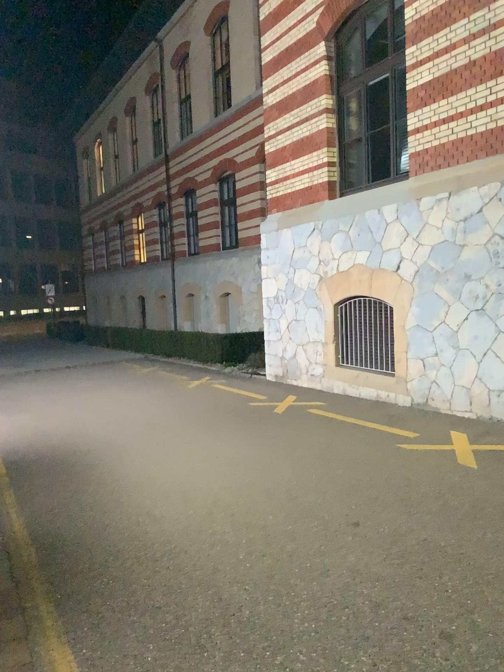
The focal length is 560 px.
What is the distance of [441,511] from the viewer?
3.88 meters

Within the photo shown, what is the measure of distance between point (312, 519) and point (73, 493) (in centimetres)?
209

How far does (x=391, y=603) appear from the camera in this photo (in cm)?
282

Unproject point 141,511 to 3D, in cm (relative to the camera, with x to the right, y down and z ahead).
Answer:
(-84, 141, 429)

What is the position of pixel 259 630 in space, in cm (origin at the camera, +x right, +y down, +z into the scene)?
(4, 146, 270)

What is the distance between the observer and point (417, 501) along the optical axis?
4098 millimetres

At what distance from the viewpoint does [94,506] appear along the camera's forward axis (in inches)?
174

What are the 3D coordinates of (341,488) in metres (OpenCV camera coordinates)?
(0.73, 1.29, 4.49)

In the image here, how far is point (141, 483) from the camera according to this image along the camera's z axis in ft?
16.2

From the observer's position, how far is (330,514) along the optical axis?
401 cm

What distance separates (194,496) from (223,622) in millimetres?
1807

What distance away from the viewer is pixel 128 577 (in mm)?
3311

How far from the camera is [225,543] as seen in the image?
3670 millimetres

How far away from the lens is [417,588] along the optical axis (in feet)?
9.68
